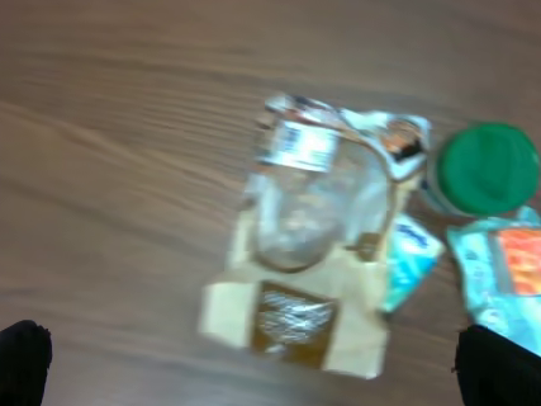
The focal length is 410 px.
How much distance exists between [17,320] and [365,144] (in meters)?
0.37

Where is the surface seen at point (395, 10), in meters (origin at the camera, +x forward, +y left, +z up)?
(0.380, -0.117, 0.179)

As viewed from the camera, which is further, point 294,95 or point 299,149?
point 294,95

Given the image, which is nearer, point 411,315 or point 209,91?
point 411,315

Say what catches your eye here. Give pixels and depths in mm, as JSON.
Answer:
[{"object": "small teal packet", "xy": [406, 261], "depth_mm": 340}, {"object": "green-lidded container", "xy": [488, 168], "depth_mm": 285}, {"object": "pouch", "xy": [302, 265], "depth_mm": 346}]

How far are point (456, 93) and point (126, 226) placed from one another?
329mm

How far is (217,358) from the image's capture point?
14.76 inches

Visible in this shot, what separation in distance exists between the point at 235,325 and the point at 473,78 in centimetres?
30.3

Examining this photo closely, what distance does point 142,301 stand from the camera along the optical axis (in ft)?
1.26

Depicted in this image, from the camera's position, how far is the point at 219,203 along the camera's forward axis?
0.38 meters

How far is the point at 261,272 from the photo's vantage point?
1.139 ft

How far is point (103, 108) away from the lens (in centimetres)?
39.8

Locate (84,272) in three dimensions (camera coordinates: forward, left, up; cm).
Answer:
(39.0, 17.9, -6.6)

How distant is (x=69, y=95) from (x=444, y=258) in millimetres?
387

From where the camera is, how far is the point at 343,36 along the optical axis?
15.06 inches

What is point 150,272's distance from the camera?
385 millimetres

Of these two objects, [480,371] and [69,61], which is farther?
[69,61]

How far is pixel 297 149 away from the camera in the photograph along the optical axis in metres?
0.36
